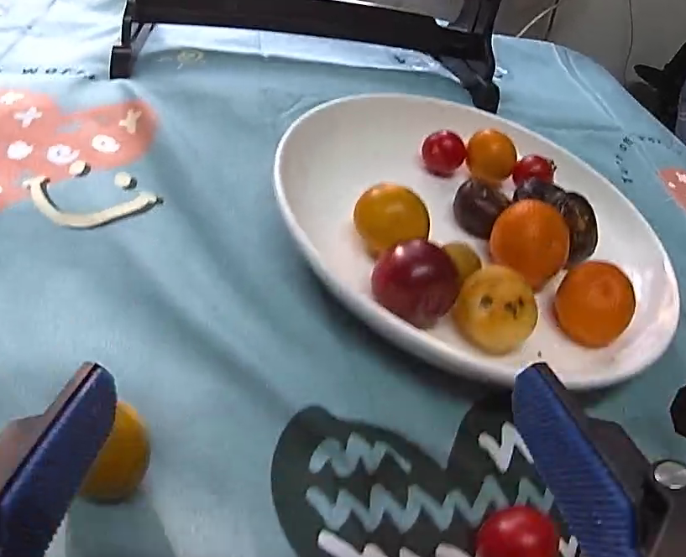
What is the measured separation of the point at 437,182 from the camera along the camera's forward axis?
1.124 ft

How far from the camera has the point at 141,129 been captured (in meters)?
0.312

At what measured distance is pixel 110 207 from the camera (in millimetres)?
257

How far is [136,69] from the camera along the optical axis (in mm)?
385

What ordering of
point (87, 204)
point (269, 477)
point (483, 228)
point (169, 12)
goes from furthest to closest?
point (169, 12)
point (483, 228)
point (87, 204)
point (269, 477)

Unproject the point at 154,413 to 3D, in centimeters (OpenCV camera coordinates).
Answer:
(-7.2, 5.4, 18.7)

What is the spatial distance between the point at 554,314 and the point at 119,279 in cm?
22.5

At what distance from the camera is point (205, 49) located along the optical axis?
430 millimetres

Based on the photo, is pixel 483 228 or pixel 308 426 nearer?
pixel 308 426

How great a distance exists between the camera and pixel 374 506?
0.595 feet

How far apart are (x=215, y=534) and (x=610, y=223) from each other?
0.318 m

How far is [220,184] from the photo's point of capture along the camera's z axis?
291mm

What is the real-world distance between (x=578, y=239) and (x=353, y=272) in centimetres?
14.2

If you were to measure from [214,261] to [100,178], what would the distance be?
0.094 meters

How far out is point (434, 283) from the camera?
0.221 m

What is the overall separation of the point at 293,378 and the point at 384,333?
4.2cm

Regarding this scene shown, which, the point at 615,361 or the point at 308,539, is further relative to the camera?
the point at 615,361

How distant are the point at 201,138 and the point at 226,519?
0.781 ft

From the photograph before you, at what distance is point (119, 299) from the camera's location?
219 mm

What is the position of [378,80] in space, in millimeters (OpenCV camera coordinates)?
(34, -182, 452)

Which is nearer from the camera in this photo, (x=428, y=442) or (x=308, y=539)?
(x=308, y=539)

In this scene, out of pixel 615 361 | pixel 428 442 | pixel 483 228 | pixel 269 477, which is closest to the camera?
pixel 269 477

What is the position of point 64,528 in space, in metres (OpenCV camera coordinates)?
(-0.094, 0.090, 0.145)
